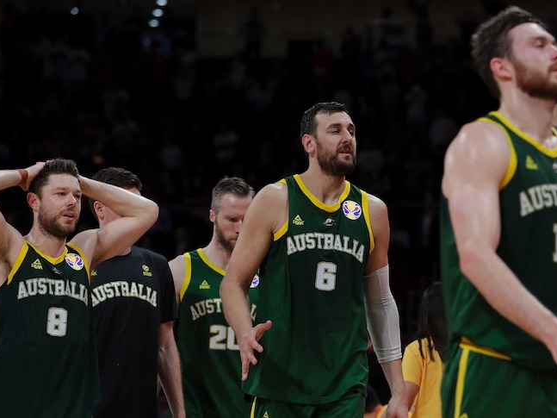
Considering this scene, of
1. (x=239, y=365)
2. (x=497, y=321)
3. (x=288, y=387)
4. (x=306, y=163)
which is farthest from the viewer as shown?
(x=306, y=163)

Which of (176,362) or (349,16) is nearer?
(176,362)

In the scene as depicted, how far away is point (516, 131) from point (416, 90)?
29310 mm

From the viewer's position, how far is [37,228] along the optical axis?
11655 mm

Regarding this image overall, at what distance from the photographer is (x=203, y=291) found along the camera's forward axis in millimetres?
13517

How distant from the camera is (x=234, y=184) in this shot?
550 inches

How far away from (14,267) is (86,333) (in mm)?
607

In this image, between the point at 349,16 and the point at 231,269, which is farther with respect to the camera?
the point at 349,16

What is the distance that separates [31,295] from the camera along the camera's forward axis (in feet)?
36.4

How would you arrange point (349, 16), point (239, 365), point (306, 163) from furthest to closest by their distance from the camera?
point (349, 16), point (306, 163), point (239, 365)

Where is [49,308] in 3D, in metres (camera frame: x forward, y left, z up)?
(11.14, 1.38, -0.60)

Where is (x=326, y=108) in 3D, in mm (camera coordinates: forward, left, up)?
(11247, -294, 614)

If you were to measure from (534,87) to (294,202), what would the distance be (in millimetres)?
3818

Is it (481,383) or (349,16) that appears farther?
(349,16)

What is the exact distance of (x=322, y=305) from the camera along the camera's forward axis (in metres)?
10.6

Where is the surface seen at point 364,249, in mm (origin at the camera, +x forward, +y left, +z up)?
(10892, -508, -239)

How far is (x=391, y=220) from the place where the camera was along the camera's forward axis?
3141cm

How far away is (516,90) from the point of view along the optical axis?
7.33 meters

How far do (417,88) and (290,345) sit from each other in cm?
2623

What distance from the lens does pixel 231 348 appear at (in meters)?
13.2

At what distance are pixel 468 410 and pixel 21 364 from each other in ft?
14.6

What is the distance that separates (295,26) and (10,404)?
3423cm

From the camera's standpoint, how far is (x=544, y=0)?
4133cm
